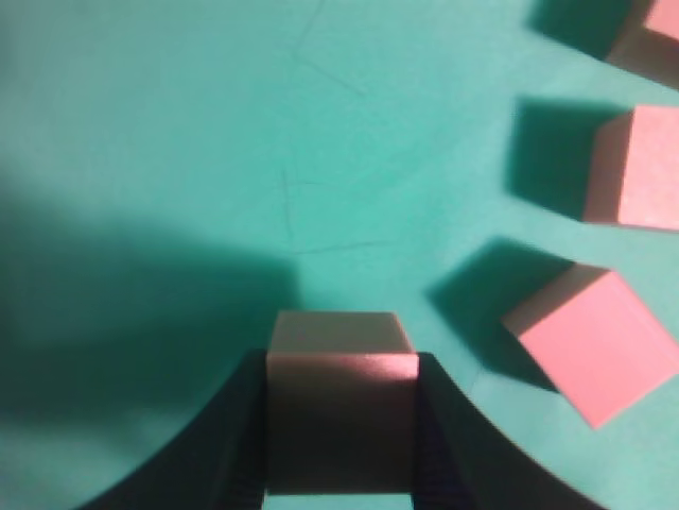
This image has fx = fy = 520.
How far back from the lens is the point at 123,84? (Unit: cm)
18 centimetres
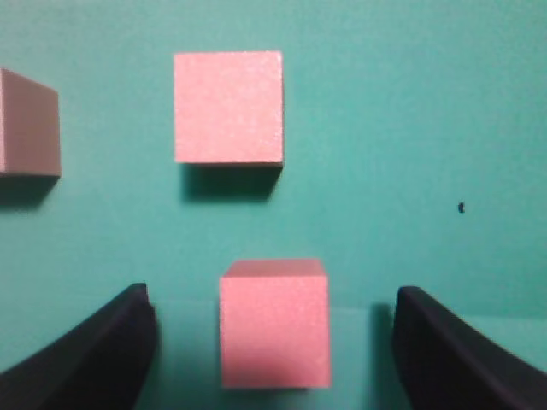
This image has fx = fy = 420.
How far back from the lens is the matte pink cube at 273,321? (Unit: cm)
12 centimetres
